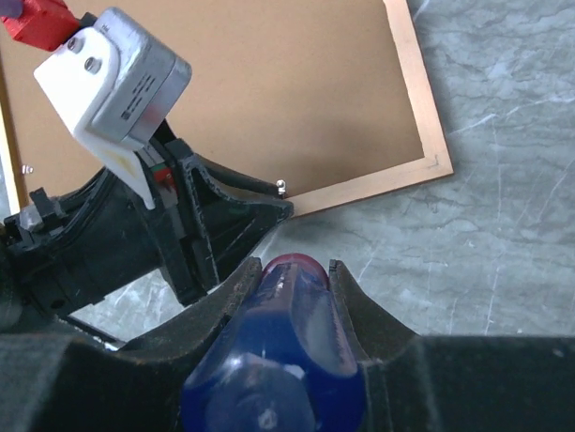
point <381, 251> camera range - 0.296 metres
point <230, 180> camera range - 0.268 metres
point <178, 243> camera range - 0.210 metres
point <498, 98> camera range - 0.259 metres
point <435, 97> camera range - 0.276 metres
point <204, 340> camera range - 0.074 metres
